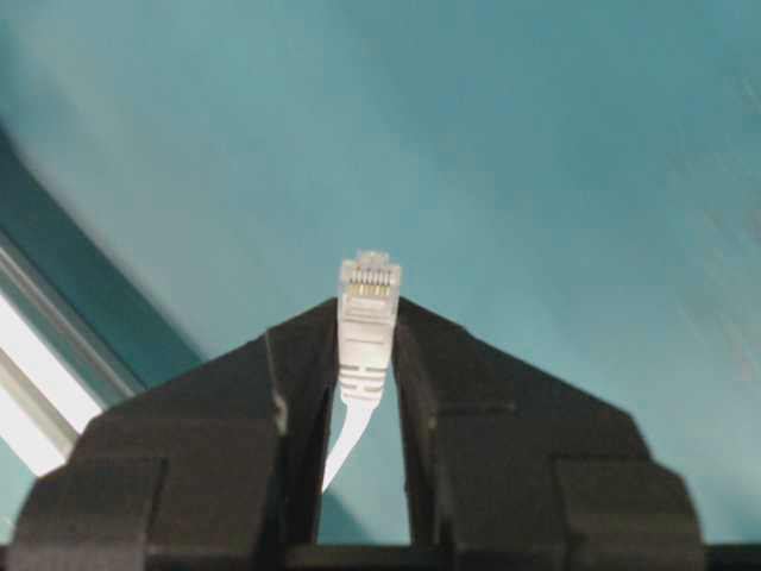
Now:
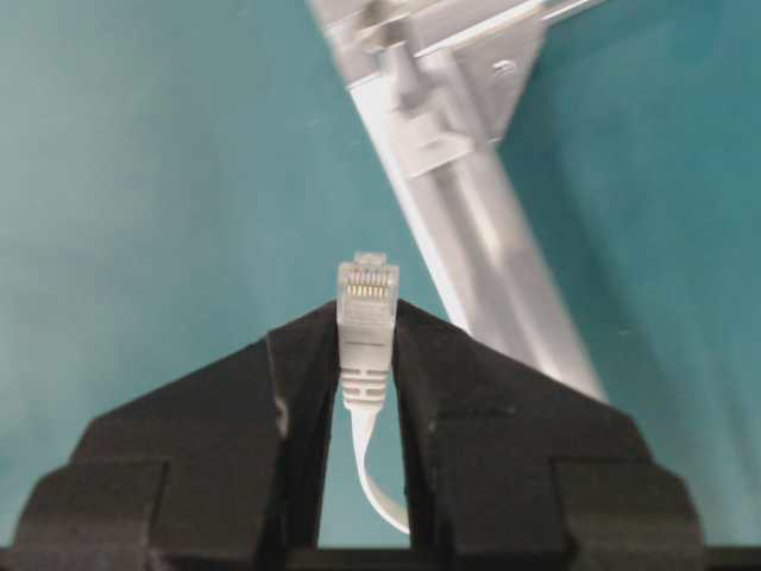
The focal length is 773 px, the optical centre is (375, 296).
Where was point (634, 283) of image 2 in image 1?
[128, 248]
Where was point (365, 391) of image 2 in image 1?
moved
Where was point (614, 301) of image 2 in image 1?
[117, 272]
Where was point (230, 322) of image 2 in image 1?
out of view
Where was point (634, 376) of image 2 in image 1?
[160, 334]
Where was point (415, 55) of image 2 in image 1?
out of view
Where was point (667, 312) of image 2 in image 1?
[166, 264]
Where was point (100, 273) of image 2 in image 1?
out of view
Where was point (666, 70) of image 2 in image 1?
[82, 42]
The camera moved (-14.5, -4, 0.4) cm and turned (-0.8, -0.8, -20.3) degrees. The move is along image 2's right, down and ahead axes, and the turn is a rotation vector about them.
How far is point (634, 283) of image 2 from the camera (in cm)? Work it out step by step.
Match in image 1: (128, 248)
Lens distortion: small
Without the rotation = (128, 248) rotated by (0.8, 0.8, 20.3) degrees = (173, 157)
Shift in x = 173 − 634 = -461 px
Pixels from centre = 173 − 375 = -202 px
Depth = (focal length × move right − pixels from centre × move ahead) ÷ shift = (773 × (-14.5) − (-202) × 0.4) ÷ (-461) = (-11208.5 − (-80.8)) ÷ (-461) = -11127.7 ÷ (-461) = 24.1 cm
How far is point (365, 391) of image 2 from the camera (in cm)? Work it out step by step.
Match in image 1: it moved, so can't triangulate
Depth by eye ≈ 15.6 cm
